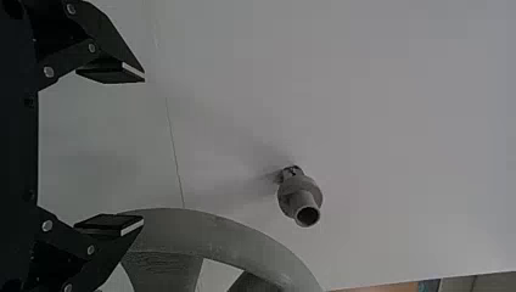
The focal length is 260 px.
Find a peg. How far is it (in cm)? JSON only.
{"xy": [298, 192], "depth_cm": 37.7}
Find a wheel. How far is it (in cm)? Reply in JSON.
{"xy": [244, 242], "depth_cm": 19.3}
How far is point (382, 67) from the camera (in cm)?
41.2
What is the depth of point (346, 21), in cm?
38.2
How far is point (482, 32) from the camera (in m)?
0.41
